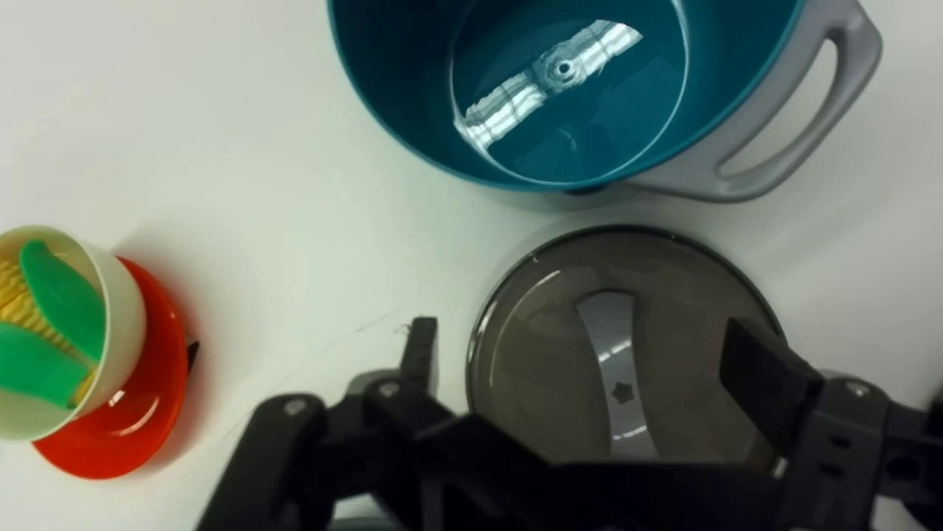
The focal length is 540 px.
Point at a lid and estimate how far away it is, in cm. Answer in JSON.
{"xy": [682, 355], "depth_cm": 18.8}
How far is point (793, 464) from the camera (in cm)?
8.5
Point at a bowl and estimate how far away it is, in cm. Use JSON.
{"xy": [123, 324], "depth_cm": 20.0}
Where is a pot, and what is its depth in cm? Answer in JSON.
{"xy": [397, 88], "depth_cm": 16.9}
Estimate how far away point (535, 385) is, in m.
0.20
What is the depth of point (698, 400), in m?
0.19
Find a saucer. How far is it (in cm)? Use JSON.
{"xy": [152, 414], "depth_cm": 22.3}
